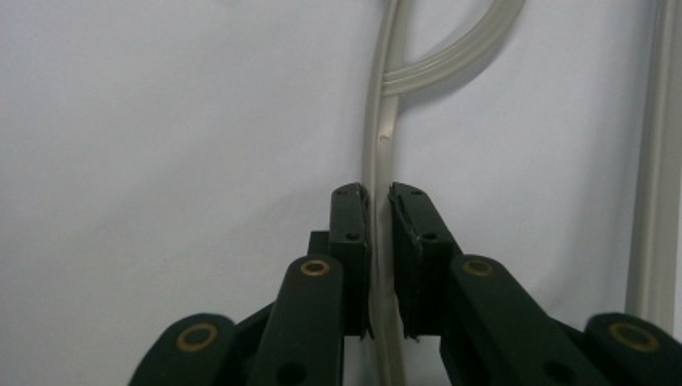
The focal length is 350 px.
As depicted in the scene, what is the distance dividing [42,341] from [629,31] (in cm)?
21.0

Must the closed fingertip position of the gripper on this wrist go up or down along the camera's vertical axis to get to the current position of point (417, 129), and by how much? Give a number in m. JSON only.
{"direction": "up", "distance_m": 0.027}

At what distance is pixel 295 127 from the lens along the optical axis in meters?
0.120

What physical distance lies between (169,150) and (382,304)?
0.282 ft

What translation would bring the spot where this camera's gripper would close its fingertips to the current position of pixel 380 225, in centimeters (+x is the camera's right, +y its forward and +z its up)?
(0.1, -2.1, -0.1)

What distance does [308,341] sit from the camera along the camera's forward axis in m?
0.053

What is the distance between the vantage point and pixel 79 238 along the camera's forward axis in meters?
0.109

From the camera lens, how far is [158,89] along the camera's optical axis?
123 millimetres

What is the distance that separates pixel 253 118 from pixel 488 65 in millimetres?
85

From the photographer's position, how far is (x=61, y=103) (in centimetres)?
12.1

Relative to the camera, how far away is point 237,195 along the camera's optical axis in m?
0.114

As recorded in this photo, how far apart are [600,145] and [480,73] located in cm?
4.7

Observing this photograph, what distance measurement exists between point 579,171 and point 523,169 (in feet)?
0.063

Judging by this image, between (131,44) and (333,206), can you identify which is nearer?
(333,206)

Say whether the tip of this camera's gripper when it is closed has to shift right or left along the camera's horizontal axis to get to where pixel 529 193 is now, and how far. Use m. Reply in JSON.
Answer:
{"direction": "right", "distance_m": 0.053}

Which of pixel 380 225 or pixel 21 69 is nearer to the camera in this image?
pixel 380 225

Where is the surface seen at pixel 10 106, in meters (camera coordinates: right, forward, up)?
(-0.115, 0.121, 0.030)

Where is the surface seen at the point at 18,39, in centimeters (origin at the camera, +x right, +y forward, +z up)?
(-11.9, 12.8, 5.6)

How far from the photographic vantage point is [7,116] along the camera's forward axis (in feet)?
0.393

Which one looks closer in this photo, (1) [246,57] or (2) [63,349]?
(2) [63,349]

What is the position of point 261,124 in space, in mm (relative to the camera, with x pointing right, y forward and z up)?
(-28, 121, 24)

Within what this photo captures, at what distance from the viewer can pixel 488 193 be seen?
0.379ft

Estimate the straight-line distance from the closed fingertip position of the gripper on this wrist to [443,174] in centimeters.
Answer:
2.8

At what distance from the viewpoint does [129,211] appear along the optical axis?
11.2cm

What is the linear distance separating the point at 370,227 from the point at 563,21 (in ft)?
0.382
